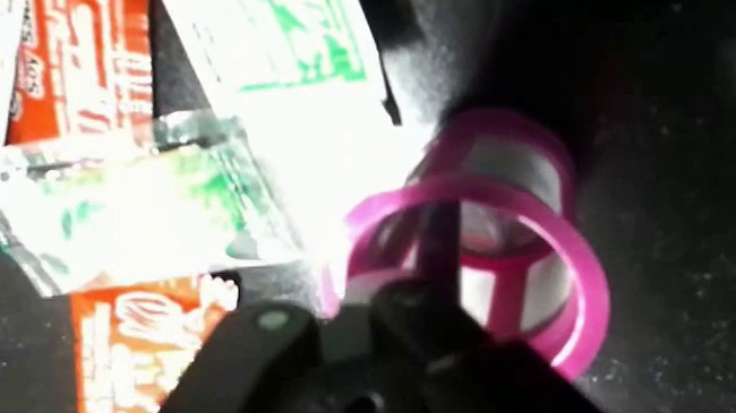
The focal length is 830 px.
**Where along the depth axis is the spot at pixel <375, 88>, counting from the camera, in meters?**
0.177 meters

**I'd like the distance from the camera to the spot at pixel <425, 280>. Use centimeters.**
12.7 centimeters

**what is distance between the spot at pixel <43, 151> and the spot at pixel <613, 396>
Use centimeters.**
15.7 centimeters

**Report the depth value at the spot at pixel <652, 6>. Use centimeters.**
15.8 centimeters

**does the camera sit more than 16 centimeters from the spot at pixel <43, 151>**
yep

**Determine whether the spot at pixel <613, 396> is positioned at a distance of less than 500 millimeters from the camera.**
yep

